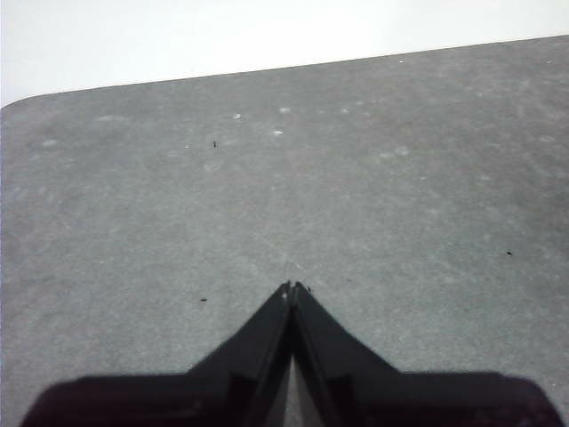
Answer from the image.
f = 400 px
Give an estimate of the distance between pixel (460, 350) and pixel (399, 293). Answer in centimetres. 5.1 centimetres
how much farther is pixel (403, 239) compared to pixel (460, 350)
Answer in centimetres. 8.1 centimetres
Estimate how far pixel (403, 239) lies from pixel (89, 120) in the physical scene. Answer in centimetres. 47.4 centimetres
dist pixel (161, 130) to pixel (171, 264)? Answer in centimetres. 26.8 centimetres
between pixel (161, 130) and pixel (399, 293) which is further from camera Pixel (161, 130)
